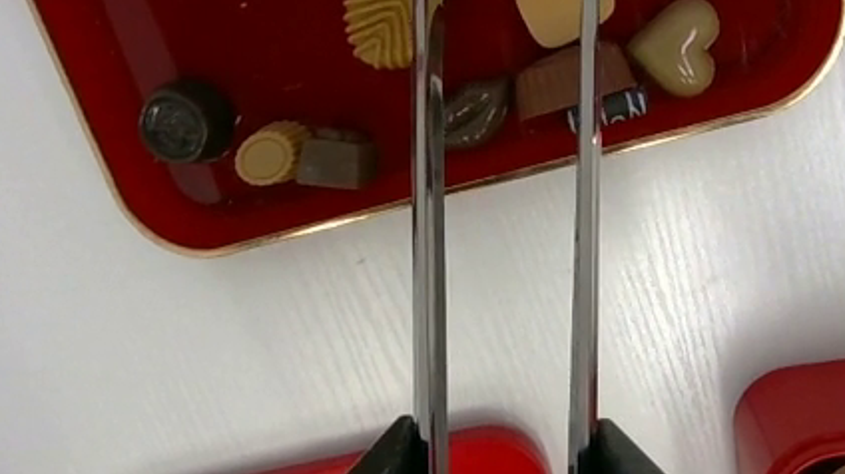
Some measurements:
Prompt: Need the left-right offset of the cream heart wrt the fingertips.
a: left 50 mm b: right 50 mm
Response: b

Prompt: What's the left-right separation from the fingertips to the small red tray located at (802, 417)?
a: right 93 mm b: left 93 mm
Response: a

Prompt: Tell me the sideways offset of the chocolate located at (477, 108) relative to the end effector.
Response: Left 10 mm.

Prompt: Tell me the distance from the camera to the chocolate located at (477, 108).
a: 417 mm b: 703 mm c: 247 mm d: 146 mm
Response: c

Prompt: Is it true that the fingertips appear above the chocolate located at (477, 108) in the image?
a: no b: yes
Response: a

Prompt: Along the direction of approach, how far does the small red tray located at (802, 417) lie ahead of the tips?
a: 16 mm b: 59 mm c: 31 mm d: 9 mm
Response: b

